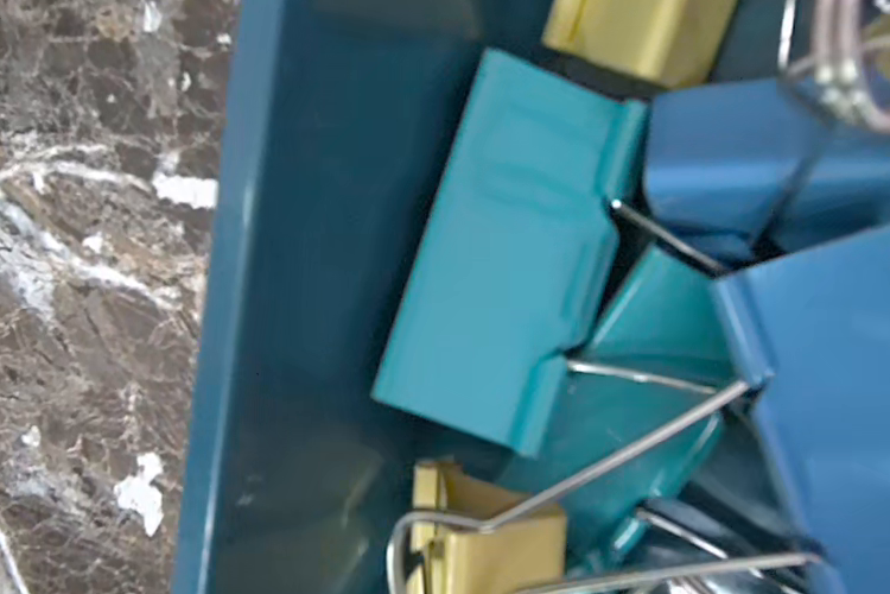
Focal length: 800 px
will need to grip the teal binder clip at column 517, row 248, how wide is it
Roughly 2.7 cm
